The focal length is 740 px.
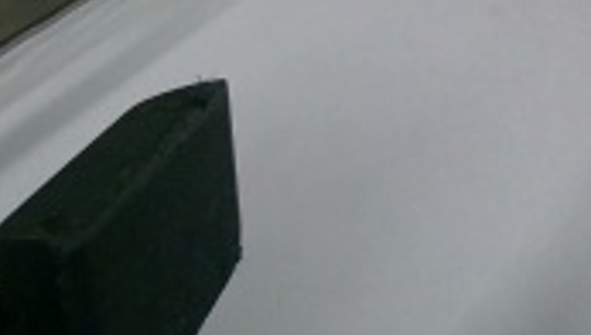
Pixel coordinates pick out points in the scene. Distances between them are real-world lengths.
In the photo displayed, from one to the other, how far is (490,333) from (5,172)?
0.382ft

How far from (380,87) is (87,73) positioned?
76 mm

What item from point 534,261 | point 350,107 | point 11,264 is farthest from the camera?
point 350,107

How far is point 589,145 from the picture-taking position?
0.598 feet

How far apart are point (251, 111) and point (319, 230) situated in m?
0.039

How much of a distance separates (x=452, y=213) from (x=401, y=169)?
0.017 meters

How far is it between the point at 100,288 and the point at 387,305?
0.100m

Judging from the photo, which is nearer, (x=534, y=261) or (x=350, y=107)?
(x=534, y=261)

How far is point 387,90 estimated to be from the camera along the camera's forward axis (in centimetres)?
19.6

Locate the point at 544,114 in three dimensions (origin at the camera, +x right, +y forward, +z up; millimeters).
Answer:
(66, 189, 13)

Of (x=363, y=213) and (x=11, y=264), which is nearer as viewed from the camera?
(x=11, y=264)

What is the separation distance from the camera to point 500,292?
163 mm

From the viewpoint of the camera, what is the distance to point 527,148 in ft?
0.599

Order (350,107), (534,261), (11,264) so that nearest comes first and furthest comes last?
(11,264) < (534,261) < (350,107)

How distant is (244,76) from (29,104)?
0.170 ft

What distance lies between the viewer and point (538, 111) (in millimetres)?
189

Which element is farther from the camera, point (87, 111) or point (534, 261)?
point (87, 111)

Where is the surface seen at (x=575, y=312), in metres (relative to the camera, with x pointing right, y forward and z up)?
(0.061, 0.159, -0.032)

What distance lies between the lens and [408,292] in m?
0.165

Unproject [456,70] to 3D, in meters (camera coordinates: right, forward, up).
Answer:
(0.044, 0.199, 0.026)

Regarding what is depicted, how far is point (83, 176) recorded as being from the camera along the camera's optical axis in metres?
0.080

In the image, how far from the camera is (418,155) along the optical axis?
0.605ft

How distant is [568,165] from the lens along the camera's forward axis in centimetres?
17.9
